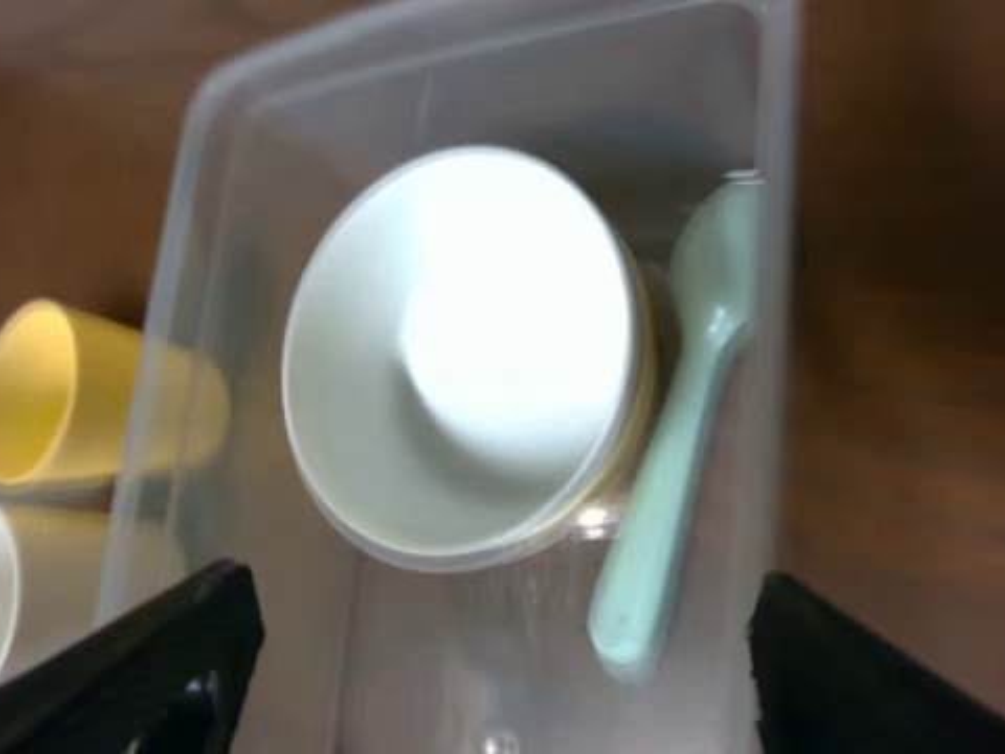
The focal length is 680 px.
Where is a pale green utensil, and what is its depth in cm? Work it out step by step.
Pixel: (719, 239)
Edges: (621, 677), (735, 183)
Apparent span = sqrt((735 - 621)^2 + (677 - 183)^2) = 507 px
True span ≈ 16.5 cm
Depth = focal length * true span / apparent span = 680 * 16.5 / 507 = 22.1 cm
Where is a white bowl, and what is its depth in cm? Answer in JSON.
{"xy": [463, 346], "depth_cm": 22.9}
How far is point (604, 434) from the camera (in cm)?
16.6
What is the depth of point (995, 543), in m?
0.179
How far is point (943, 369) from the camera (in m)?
0.190
